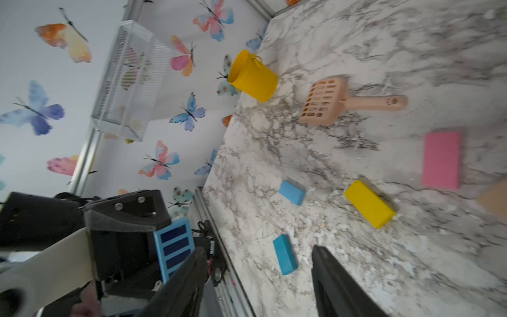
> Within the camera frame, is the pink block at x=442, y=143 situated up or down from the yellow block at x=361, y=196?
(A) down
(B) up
(B)
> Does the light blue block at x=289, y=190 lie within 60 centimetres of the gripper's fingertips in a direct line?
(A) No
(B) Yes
(B)
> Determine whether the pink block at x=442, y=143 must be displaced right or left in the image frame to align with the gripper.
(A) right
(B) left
(B)
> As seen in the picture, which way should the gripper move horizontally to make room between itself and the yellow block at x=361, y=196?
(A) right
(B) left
(B)
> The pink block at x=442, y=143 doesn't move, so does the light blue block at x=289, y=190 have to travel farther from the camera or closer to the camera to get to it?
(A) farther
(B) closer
(B)
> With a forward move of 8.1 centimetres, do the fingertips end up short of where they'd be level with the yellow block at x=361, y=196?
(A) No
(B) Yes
(B)
